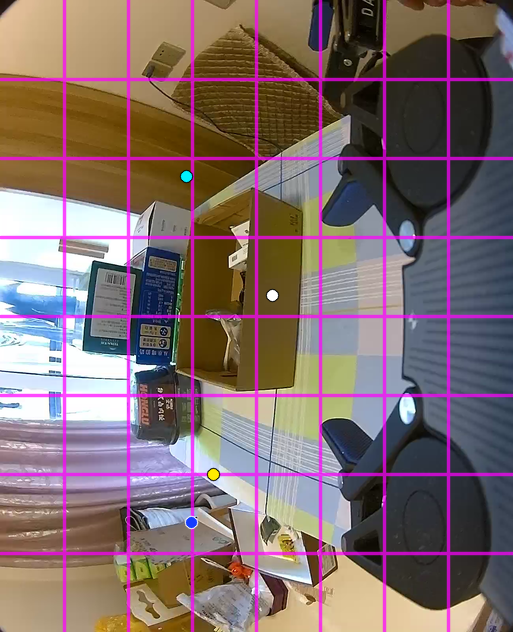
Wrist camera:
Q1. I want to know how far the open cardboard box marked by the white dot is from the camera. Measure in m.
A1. 0.486 m

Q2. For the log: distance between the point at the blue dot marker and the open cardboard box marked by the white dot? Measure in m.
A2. 1.444 m

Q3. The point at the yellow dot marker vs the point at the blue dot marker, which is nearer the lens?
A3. the point at the yellow dot marker

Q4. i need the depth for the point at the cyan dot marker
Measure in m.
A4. 0.976 m

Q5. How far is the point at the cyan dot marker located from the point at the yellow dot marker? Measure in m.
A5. 0.984 m

